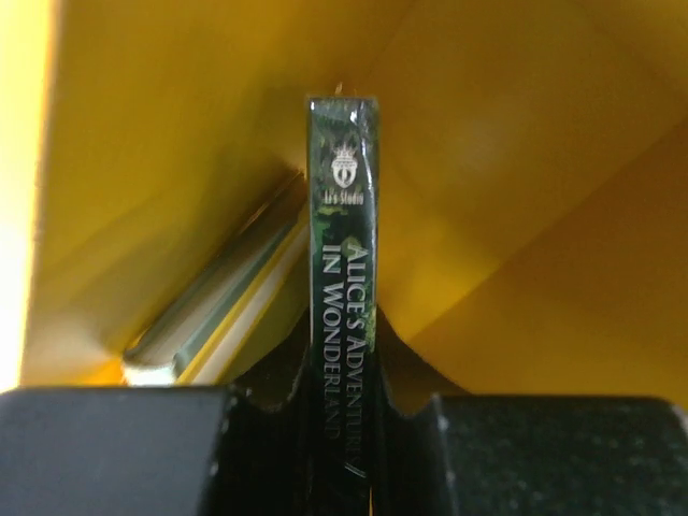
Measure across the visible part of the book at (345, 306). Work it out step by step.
True span ≈ 1.4 cm
Edges: (310, 306), (375, 306)
Apparent span = 375 − 310 = 65 px
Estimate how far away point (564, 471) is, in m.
0.03
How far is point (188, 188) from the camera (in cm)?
9.6
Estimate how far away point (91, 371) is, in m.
0.11
